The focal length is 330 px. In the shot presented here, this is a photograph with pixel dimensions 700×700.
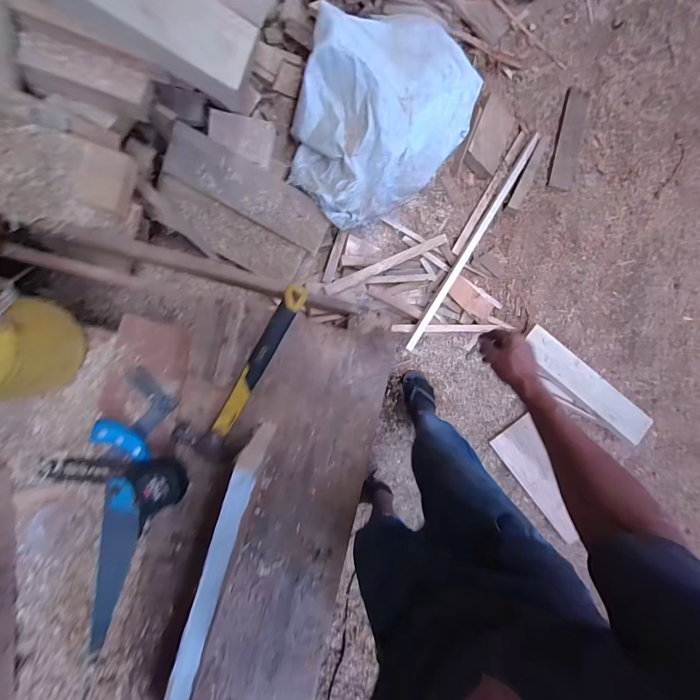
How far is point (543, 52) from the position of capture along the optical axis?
127.8 cm

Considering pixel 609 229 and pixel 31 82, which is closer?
pixel 31 82

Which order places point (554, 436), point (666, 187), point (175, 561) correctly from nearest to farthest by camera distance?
point (554, 436)
point (175, 561)
point (666, 187)

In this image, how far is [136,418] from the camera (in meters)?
0.571

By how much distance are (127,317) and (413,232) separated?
36.90 inches

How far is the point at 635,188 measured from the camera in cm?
133.3

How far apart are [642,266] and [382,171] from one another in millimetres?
1195

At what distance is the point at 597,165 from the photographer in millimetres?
1327

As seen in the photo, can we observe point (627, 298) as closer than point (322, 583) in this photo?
No

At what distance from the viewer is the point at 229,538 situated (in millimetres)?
370

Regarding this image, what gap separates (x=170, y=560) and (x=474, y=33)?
1.845m

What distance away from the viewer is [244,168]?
0.849 metres

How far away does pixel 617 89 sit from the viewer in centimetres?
129.9

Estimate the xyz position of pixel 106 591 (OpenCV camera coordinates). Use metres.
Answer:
(-0.411, 0.407, 0.552)

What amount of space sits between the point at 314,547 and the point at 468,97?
1.195 m

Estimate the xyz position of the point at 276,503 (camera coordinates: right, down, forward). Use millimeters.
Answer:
(-132, 275, 587)

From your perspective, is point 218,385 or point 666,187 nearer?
point 218,385

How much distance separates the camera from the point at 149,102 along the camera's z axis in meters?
0.646

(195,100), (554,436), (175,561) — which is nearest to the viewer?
(554,436)

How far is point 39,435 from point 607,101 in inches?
81.47

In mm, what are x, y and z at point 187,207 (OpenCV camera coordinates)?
(-450, -396, 907)

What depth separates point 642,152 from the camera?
1314 mm

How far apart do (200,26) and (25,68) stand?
306 mm
